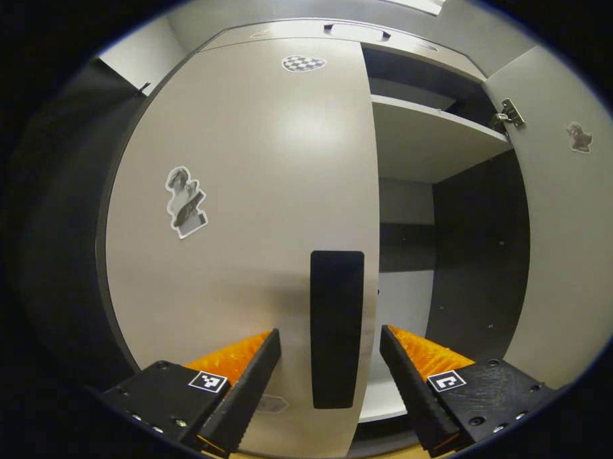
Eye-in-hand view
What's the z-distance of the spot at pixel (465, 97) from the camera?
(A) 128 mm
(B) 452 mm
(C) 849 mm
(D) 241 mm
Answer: (D) 241 mm
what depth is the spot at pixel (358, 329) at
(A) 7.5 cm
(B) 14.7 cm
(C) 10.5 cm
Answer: (C) 10.5 cm
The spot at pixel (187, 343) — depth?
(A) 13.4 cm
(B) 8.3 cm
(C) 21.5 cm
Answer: (A) 13.4 cm
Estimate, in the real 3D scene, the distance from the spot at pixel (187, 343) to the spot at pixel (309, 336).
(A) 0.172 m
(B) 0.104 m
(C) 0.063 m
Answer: (B) 0.104 m
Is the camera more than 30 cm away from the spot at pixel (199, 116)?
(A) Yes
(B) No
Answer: (B) No
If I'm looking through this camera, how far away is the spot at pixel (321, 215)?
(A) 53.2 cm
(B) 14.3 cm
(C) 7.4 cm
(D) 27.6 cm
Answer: (B) 14.3 cm
